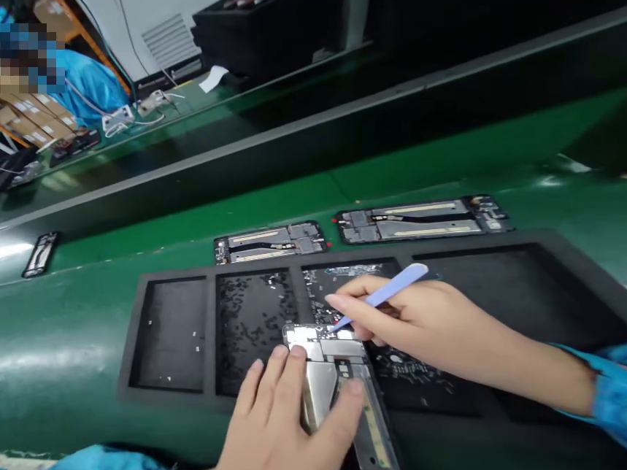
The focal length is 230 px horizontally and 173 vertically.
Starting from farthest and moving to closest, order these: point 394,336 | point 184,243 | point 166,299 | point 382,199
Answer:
point 382,199
point 184,243
point 166,299
point 394,336

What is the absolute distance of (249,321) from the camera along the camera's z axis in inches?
11.41

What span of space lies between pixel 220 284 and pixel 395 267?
0.716 ft

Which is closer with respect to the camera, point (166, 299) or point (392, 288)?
point (392, 288)

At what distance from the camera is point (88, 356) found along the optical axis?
0.246 metres

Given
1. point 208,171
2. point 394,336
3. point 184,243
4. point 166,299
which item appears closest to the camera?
point 394,336

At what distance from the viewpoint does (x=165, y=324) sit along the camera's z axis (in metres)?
0.276

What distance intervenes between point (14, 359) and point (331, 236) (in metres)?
0.627

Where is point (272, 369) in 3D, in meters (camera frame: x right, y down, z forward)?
(-0.035, 0.175, 0.225)

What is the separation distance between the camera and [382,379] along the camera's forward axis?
0.882ft

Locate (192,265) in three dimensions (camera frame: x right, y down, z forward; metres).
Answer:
(-0.188, 0.065, 0.344)

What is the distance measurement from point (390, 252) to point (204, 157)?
49.4 cm

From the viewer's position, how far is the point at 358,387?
0.703 feet

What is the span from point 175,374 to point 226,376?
0.223 ft

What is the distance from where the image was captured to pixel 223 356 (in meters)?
0.261

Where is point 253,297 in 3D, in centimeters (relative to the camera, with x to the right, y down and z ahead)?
(-7.4, 11.3, 31.1)

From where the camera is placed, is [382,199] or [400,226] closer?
[400,226]

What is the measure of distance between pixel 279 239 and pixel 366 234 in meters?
0.115

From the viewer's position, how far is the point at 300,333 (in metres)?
0.264

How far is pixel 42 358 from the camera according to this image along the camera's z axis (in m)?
0.233

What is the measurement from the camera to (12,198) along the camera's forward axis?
594mm

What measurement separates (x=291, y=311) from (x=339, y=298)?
0.345 ft
